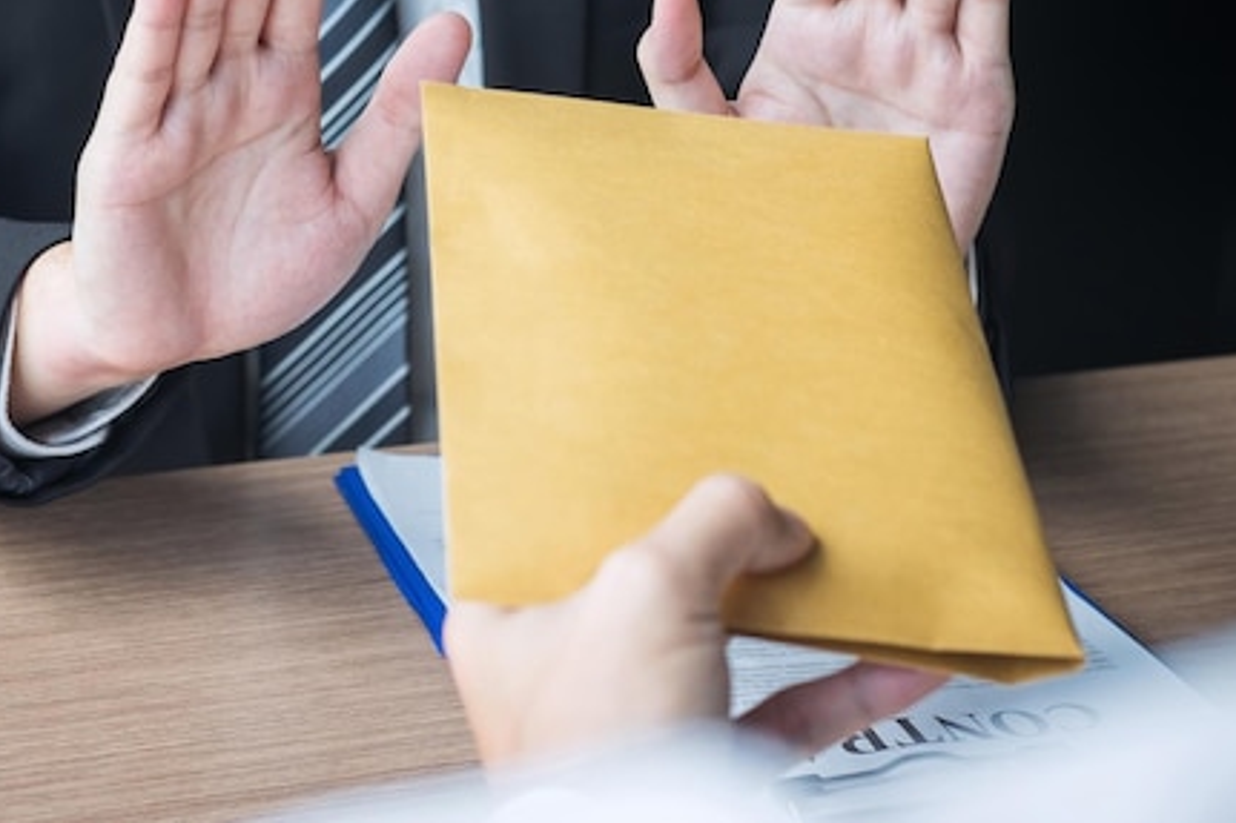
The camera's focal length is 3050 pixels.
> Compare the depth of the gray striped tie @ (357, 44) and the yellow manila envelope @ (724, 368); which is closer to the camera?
The closer one is the yellow manila envelope.
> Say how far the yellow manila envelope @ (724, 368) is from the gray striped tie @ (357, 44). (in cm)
About 59.7cm.
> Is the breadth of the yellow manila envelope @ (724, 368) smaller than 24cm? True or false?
true
